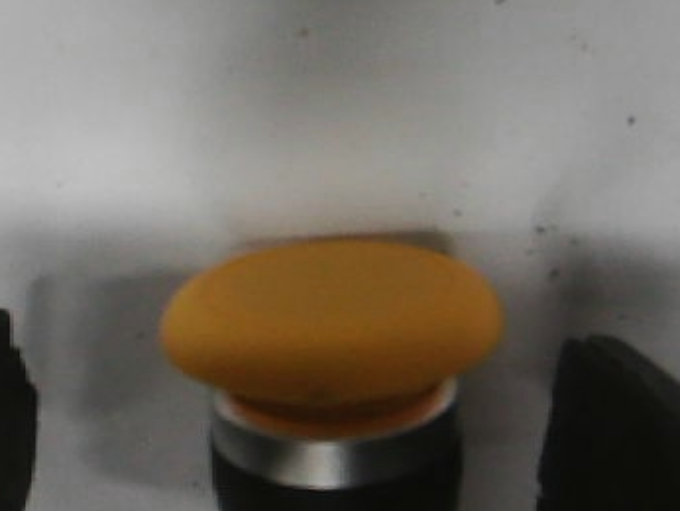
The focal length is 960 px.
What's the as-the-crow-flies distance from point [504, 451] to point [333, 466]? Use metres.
0.043 meters.

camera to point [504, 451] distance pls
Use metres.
0.129 meters.

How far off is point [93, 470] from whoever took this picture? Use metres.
0.126 meters.

